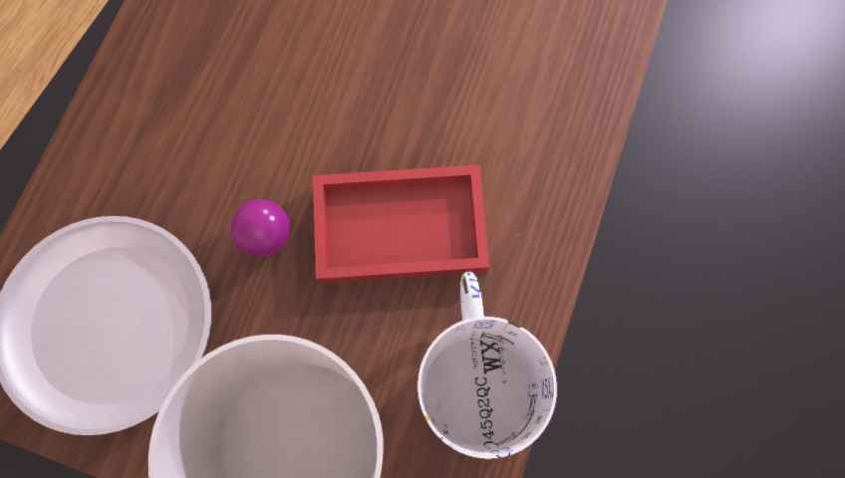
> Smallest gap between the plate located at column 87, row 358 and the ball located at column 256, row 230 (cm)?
3.1
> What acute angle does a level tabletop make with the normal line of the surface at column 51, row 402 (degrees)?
61
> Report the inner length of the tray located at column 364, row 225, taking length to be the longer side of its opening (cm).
11.2
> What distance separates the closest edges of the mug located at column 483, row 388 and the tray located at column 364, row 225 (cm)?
1.8
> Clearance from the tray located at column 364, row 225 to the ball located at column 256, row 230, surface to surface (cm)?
1.9
